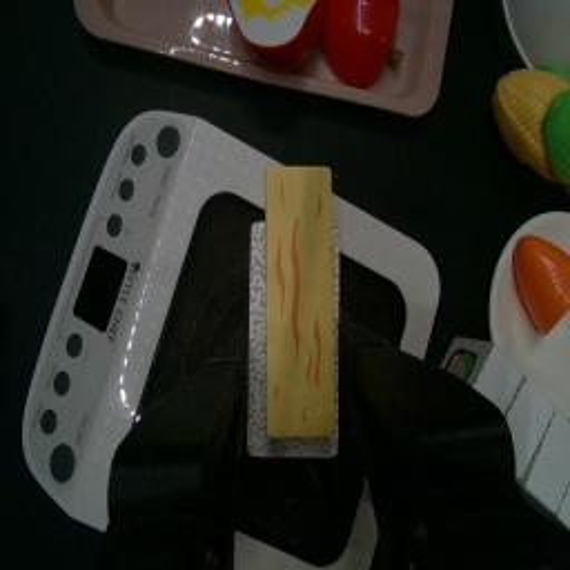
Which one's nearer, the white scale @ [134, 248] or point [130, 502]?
Point [130, 502]
